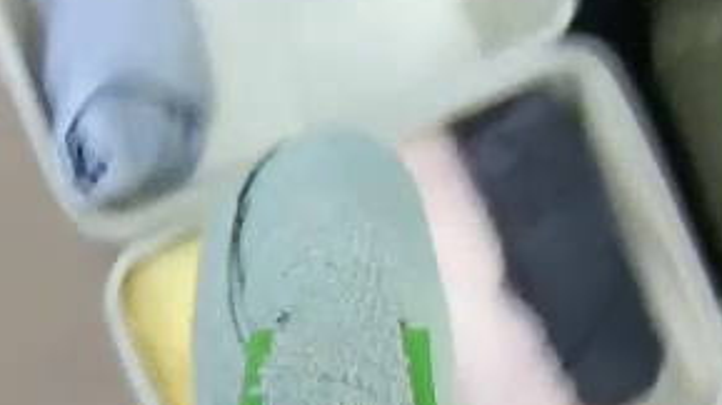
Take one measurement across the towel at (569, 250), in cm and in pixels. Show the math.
True size ~ 7.0 cm
Edge pixels: (508, 273), (618, 232)
Size in pixels = sqrt((618 - 508)**2 + (273 - 232)**2) = 117 px
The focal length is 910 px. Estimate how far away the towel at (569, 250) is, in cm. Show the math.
Depth = focal length * true size / size in pixels = 910 * 7.0 / 117 = 54.4 cm
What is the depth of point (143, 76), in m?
0.415
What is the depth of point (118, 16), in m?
0.429
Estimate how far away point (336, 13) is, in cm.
57.3
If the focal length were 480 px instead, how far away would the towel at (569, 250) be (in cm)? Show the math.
Depth = focal length * true size / size in pixels = 480 * 7.0 / 117 = 28.7 cm
